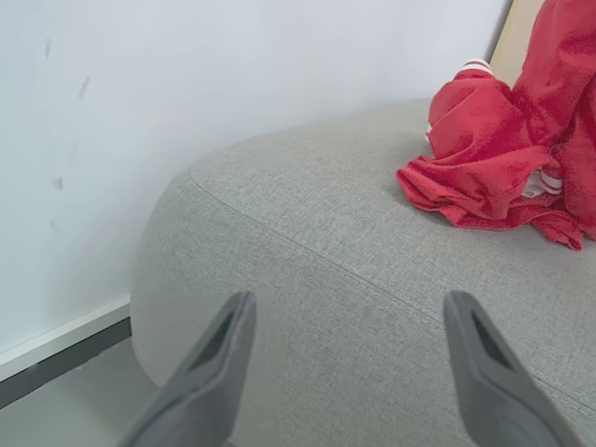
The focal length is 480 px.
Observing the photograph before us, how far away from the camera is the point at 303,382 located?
0.36 metres

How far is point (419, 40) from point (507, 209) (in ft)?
2.38

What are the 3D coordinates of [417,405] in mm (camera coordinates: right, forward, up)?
(86, 319, -131)

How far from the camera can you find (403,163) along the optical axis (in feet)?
1.56

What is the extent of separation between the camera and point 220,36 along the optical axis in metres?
0.59

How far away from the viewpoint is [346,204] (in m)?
0.40

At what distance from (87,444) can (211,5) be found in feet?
1.67

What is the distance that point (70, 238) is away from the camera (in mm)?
534

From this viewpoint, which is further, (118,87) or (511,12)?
(511,12)

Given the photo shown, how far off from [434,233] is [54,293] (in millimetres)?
423

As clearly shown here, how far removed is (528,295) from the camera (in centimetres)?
33.6

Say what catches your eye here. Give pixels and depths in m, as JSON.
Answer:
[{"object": "big grey woven sofa seat", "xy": [345, 240], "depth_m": 0.370}]

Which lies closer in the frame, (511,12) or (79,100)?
(79,100)

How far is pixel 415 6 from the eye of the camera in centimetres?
93.8

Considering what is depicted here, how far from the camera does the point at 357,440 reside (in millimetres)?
345

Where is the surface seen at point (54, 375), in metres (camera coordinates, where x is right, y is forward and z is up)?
(-0.296, 0.577, -0.185)

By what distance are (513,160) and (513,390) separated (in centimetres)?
32.3

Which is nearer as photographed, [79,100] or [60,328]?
[79,100]
